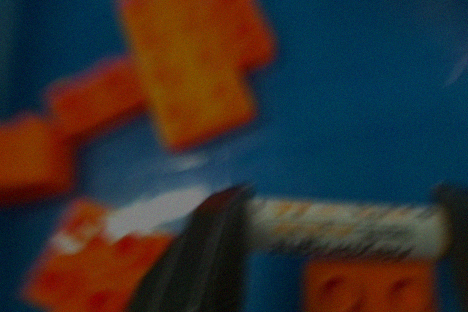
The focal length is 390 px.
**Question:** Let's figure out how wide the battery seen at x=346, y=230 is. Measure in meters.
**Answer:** 0.013m

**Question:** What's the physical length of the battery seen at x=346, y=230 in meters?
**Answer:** 0.049m

